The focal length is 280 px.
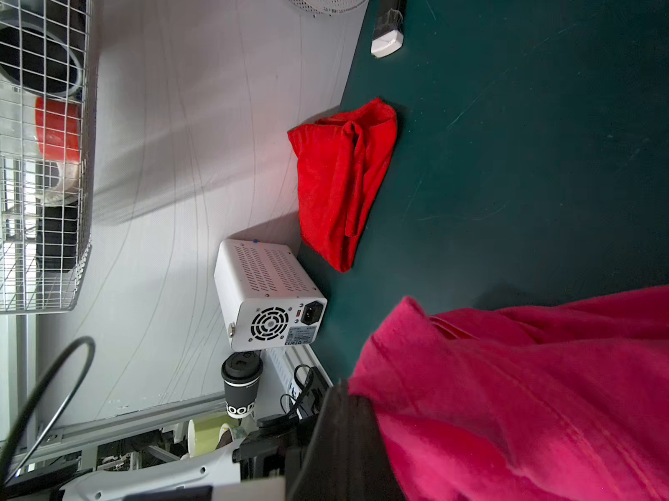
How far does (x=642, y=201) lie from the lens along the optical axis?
0.651ft

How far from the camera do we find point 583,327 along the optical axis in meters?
0.201

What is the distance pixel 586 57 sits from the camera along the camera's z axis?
9.08 inches

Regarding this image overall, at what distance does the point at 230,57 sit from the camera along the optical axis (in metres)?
0.416

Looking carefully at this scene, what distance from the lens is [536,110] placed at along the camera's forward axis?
256 mm

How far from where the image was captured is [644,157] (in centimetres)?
20.0

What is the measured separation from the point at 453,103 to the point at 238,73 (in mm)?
318

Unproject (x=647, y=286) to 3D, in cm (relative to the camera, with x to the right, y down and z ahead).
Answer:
(21.6, 2.3, 19.3)

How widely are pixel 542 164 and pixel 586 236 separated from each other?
6.8cm

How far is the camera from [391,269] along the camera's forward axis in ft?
1.214

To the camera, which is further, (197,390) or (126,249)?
(197,390)

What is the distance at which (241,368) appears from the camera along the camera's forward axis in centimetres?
58.0

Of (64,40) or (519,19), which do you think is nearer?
(64,40)

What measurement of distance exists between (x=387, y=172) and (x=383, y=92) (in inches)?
4.60

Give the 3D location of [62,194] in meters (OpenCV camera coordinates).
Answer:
(-0.242, -0.047, 0.250)

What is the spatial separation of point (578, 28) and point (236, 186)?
474mm

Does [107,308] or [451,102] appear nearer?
[451,102]

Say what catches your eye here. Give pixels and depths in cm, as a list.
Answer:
- white vented box (271, 295): 42.9 cm
- deeper red t-shirt (340, 182): 40.2 cm
